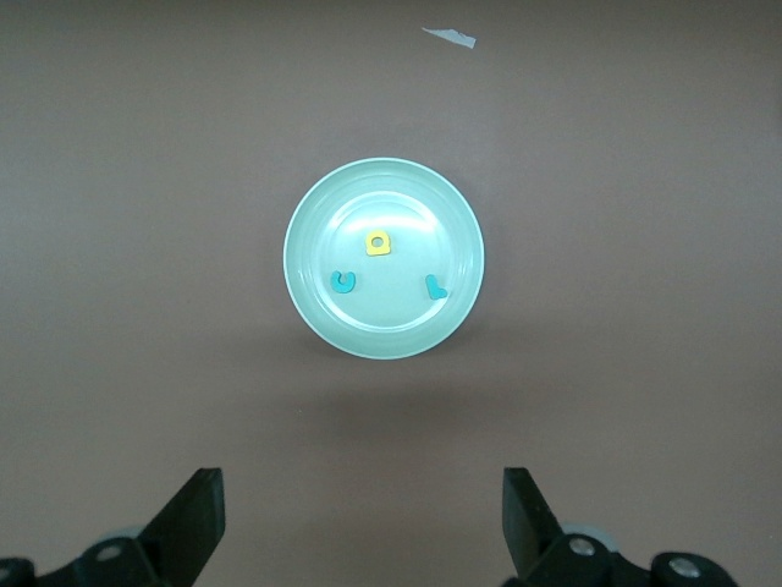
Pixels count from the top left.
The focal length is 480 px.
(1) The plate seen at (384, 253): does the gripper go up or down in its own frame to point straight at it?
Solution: Up.
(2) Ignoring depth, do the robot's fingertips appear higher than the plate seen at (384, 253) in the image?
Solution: No.
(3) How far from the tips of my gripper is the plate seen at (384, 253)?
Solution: 13.3 inches.
